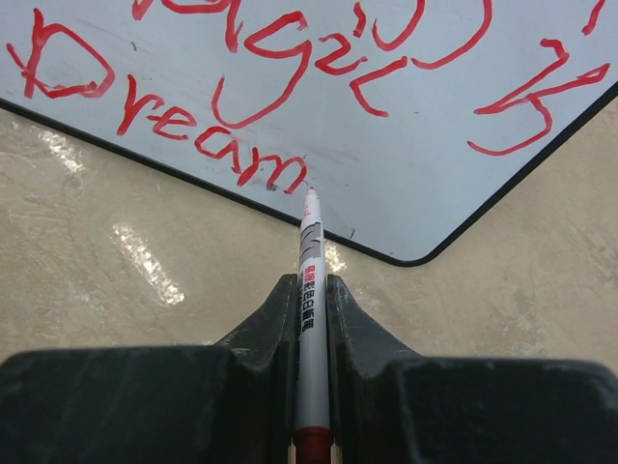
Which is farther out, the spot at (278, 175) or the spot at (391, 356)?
The spot at (278, 175)
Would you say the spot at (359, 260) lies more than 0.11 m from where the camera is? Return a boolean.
True
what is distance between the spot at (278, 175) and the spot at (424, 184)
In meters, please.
0.090 m
